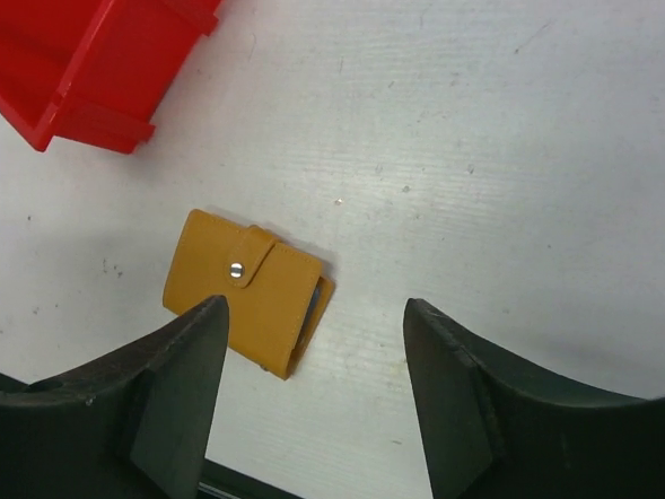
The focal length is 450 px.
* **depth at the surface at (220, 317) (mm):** 140
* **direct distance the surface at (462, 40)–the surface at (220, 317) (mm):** 211
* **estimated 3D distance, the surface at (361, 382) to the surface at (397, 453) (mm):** 46
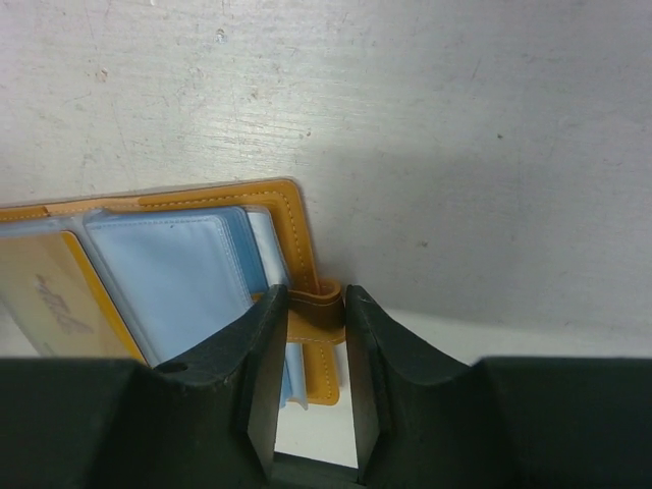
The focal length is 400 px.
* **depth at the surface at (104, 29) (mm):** 117
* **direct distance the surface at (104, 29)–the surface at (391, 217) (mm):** 104
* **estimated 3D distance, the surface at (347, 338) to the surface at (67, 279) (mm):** 127
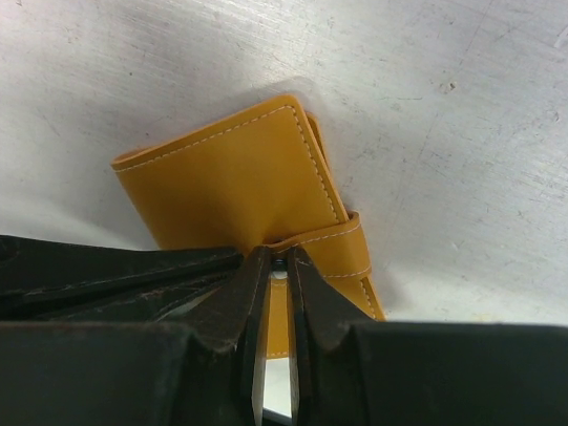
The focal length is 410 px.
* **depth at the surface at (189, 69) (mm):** 134
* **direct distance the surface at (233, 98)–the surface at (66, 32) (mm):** 60
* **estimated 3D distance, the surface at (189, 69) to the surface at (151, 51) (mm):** 14
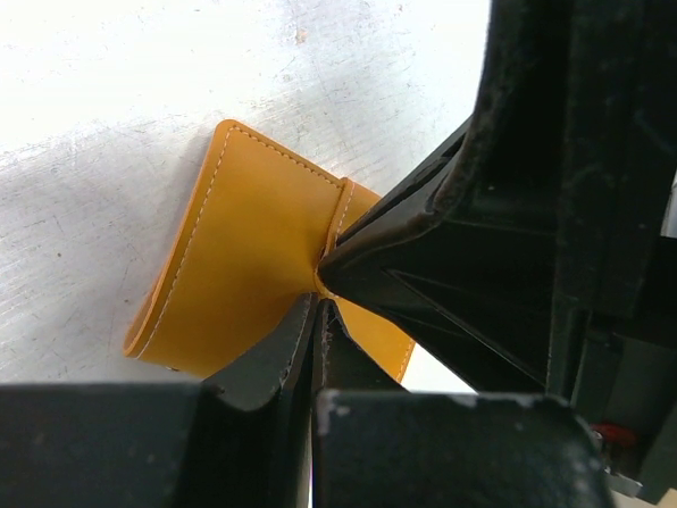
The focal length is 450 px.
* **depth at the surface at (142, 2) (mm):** 123
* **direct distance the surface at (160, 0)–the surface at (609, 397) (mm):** 145
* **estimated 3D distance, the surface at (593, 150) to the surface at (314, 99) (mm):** 125
